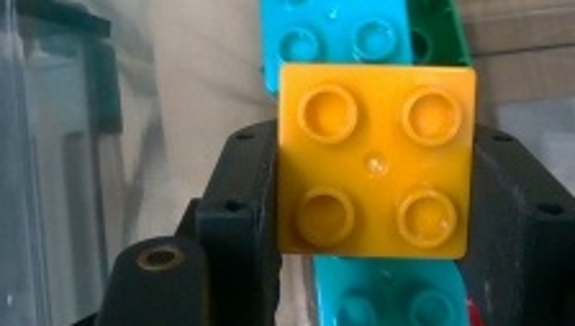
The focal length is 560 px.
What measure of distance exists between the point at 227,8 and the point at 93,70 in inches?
4.53

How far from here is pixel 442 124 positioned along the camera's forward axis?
9.1 cm

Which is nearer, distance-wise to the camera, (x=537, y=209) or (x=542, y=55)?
(x=537, y=209)

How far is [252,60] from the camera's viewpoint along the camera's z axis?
0.202m

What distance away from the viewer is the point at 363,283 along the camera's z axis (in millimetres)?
104

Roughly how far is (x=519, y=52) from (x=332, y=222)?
121mm

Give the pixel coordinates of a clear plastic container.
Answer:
[14,93]

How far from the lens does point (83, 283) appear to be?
9.6 cm

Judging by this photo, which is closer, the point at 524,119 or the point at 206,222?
the point at 206,222

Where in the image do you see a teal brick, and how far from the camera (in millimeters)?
[334, 1], 119 millimeters

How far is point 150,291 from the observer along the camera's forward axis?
6.6 centimetres

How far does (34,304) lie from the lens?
3.69 inches

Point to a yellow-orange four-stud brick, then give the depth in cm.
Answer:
[376,157], 9.3 cm

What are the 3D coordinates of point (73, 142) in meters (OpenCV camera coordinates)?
(-0.036, -0.003, 0.095)

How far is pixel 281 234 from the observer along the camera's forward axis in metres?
0.096

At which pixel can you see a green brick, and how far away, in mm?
(440, 29), 161 mm

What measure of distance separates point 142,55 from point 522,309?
0.171m

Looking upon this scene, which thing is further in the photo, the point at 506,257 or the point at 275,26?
the point at 275,26

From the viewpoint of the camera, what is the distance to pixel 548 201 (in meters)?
0.075

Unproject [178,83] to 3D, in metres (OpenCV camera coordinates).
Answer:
(-0.040, -0.030, 0.208)

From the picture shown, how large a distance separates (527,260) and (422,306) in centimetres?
3.1
